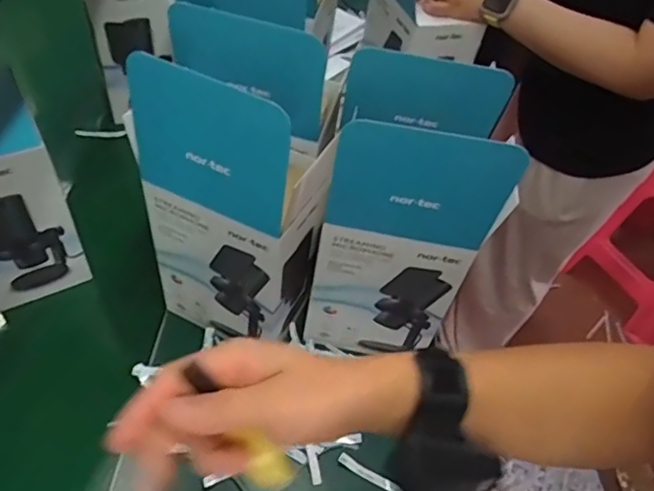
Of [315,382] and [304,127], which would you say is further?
[304,127]

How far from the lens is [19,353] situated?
0.727 meters

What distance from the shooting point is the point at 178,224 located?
0.557 m

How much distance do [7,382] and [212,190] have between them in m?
0.441

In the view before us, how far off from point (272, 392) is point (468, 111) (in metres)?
0.338

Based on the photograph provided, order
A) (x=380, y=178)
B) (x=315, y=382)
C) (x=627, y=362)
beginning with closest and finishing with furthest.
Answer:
(x=315, y=382), (x=627, y=362), (x=380, y=178)

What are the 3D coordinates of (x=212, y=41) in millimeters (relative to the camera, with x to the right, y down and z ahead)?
(-104, -185, 509)

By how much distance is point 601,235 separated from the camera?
1653 mm

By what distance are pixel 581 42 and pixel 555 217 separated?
34.7 cm

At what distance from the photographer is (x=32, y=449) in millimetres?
724

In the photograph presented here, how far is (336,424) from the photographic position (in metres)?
0.333

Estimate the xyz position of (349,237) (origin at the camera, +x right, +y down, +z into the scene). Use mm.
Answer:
(21, -8, 538)

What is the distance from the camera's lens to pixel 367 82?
0.520 meters

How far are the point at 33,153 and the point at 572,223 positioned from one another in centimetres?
87.0

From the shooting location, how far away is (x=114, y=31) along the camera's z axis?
0.802 metres

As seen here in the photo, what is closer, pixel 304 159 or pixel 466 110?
pixel 466 110

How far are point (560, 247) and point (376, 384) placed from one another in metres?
0.866

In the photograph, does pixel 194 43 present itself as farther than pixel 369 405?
Yes

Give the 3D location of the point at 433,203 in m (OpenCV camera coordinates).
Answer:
(0.090, -0.036, 0.479)

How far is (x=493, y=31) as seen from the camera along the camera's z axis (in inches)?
31.13

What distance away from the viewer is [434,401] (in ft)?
1.137

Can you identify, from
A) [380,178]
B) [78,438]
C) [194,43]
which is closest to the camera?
[380,178]

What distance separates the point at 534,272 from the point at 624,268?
63.9 cm
